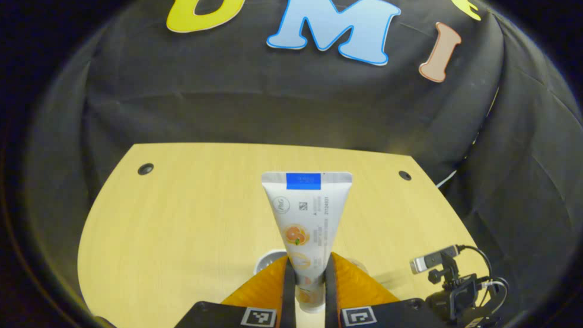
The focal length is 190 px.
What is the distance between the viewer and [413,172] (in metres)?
0.627

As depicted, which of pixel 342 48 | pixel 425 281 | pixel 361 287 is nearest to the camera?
pixel 361 287

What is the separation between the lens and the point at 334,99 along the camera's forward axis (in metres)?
0.604

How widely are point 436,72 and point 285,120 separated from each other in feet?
1.989

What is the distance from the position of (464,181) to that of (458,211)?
14.6cm

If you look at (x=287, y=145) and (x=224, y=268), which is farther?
(x=287, y=145)

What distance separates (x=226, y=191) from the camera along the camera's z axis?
44.1cm

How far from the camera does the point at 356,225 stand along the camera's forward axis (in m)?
0.395

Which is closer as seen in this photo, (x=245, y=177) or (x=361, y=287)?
(x=361, y=287)

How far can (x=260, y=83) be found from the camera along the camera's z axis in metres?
0.568

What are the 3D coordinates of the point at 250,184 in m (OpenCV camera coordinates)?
(-0.107, 0.058, 0.475)

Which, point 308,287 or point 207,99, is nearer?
point 308,287

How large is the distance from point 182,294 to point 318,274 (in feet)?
0.930

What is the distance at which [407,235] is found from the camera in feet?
1.211

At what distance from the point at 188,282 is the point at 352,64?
2.562 ft

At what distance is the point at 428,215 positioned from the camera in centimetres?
43.2

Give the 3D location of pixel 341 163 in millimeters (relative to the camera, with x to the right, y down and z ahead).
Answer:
(169, -3, 614)

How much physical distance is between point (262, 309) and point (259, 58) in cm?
66.6

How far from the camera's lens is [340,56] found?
51.4cm

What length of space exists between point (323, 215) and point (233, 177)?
0.441 m

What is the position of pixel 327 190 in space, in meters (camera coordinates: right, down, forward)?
(0.016, 0.013, 0.080)

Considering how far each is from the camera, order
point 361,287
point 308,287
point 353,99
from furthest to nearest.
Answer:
point 353,99 > point 308,287 > point 361,287

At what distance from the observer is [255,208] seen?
1.332 ft
